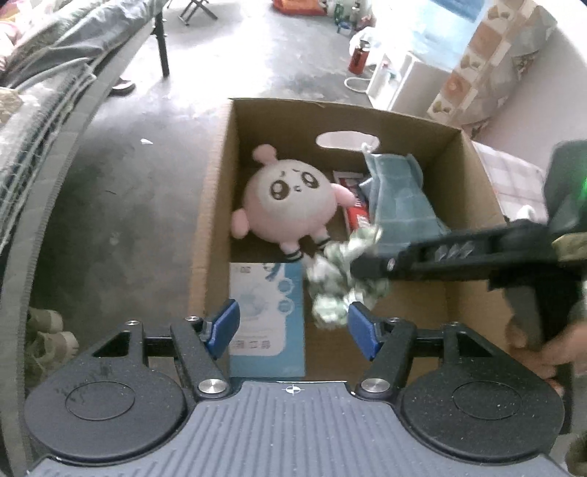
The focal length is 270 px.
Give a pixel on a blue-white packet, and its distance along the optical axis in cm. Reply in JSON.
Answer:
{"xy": [268, 316], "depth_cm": 23.9}

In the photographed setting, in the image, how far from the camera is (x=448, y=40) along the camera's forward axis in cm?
59.9

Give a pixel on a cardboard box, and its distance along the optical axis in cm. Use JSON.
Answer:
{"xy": [215, 206], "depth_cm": 18.8}

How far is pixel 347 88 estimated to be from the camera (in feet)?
3.597

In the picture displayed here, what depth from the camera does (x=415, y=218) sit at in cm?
29.3

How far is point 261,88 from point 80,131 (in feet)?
2.465

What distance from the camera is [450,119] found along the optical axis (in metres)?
0.679

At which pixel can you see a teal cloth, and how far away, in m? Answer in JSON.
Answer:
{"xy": [400, 198], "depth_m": 0.301}

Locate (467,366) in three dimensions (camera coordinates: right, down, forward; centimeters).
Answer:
(4.9, 3.5, 6.2)

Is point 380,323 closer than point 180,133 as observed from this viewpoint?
Yes

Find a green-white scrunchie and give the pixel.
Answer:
(341,279)

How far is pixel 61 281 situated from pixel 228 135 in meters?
0.747

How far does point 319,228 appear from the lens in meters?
0.279

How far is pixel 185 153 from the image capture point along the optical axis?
819mm

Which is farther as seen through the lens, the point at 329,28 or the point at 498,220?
the point at 329,28

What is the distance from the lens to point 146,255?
66.3 cm

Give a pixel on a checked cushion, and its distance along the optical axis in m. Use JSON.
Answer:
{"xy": [514, 176], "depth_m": 0.410}

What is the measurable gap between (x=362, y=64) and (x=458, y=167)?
1.147m

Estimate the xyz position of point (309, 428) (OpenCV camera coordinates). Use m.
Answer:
(0.003, 0.037, 0.046)

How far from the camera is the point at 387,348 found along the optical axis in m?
0.079

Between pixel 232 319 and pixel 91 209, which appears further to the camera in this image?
pixel 91 209

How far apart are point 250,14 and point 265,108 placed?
73.67 inches

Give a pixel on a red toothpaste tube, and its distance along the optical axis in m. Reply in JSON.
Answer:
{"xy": [356, 213], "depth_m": 0.303}
